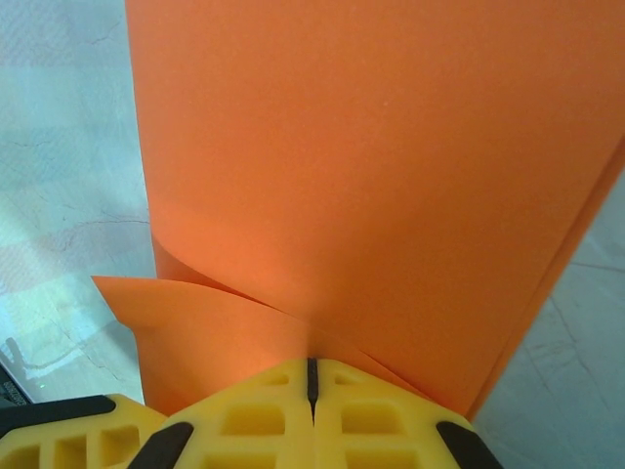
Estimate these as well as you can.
Prompt: What distance is there between the point at <268, 275> and the point at <353, 290> in centimetres?
Response: ~2.2 centimetres

Prompt: Find the depth of the point at <171, 286>. Answer in centimetres.
Response: ~11.1 centimetres

Prompt: What's the length of the vector from the point at <223, 399> to the point at <104, 72> in centimetres?
Response: ~9.6 centimetres

